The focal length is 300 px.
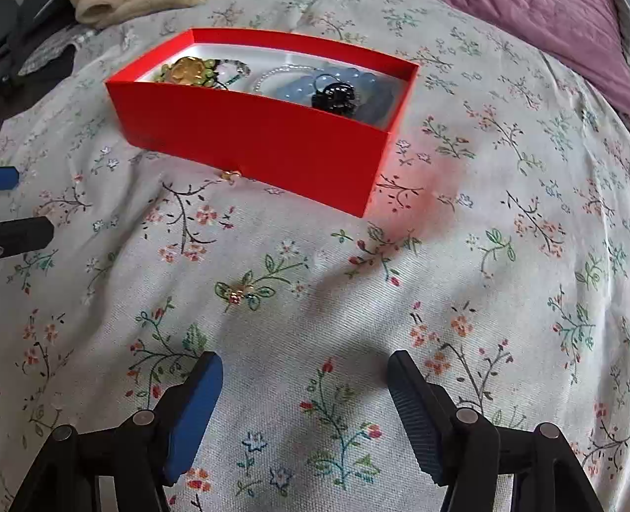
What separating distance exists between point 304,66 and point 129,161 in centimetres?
13.4

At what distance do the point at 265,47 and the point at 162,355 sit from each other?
21.0 cm

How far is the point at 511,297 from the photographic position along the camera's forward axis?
13.0 cm

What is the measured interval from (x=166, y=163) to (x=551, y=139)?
32.4 centimetres

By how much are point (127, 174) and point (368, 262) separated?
0.16 m

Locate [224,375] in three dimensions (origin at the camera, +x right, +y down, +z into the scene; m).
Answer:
(-0.038, 0.050, 0.116)

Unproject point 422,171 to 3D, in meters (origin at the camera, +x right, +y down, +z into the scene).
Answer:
(0.068, -0.055, 0.181)

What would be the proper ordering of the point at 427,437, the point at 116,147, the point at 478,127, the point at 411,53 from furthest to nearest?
1. the point at 411,53
2. the point at 478,127
3. the point at 116,147
4. the point at 427,437

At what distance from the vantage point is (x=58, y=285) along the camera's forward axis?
0.13 m

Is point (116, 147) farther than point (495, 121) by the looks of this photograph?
No

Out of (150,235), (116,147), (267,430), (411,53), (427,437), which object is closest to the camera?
(427,437)

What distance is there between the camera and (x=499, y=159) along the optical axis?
188 millimetres

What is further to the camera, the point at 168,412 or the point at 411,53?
the point at 411,53

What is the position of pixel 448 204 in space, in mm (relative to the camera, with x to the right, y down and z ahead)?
(75, -30, 159)

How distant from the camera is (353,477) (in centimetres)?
9.2

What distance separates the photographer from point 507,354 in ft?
0.38

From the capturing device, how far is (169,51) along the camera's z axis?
0.17 metres

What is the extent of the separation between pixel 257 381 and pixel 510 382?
115mm

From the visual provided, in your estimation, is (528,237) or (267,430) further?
(528,237)

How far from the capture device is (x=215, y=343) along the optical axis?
0.12 m

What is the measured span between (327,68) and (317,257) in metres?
0.13

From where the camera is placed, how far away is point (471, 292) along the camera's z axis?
0.13 meters

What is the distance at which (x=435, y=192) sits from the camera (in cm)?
16.7
